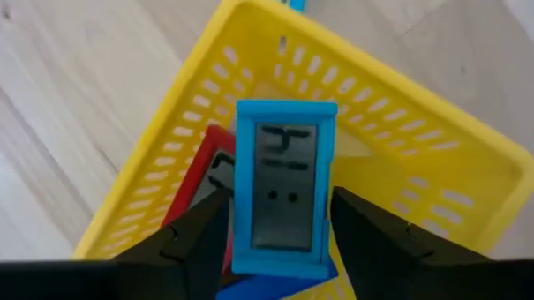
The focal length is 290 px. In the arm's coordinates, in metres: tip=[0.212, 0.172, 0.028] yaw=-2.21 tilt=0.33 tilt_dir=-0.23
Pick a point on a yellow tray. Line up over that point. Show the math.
Yellow tray: pixel (433, 137)
Spot straight below the gripper: (283, 200)
Error right in the image ≈ 0.052 m
Error up in the image ≈ 0.024 m
Image right, in the arm's axes = (cos(yaw), sin(yaw)) = (cos(-2.21), sin(-2.21)) = (-0.597, -0.803)
Image up, in the arm's axes = (-sin(yaw), cos(yaw)) = (0.803, -0.597)
Move = error right × image right + error up × image up = 0.052 × (-0.597, -0.803) + 0.024 × (0.803, -0.597) = (-0.012, -0.056) m
Target = tip + move = (0.212, 0.172) + (-0.012, -0.056) = (0.200, 0.116) m
Length of the move = √((-0.012)² + (-0.056)²) = 0.057 m
Lined up before moving (within 0.02 m)? 0.057 ≥ 0.02, so no
